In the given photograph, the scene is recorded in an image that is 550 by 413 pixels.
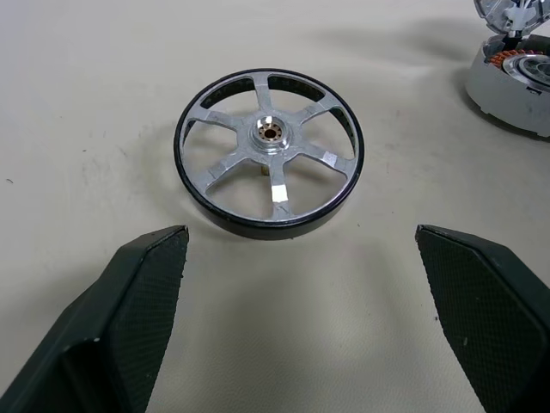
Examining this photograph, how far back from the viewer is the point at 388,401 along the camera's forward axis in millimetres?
106

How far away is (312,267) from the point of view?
13.7cm

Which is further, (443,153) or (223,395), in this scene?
(443,153)

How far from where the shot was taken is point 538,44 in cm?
22.5

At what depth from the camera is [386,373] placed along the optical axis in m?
0.111

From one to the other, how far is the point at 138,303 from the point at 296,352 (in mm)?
70

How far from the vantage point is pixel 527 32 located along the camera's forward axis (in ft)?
0.741

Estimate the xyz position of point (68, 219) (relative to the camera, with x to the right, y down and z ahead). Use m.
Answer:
(-0.091, 0.005, 0.145)

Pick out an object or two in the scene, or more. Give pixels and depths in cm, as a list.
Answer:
- spoked rotor [269,151]: 14.7 cm

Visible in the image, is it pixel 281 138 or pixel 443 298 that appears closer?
pixel 443 298

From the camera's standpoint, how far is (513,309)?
0.201 feet

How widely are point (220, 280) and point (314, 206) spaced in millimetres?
55

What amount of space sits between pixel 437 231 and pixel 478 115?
0.157 m

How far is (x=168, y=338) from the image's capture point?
0.273ft

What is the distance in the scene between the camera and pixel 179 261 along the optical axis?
93mm

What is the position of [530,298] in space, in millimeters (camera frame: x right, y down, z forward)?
(46, 16, 60)

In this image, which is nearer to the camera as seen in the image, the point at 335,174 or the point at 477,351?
the point at 477,351

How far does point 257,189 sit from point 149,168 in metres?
0.055
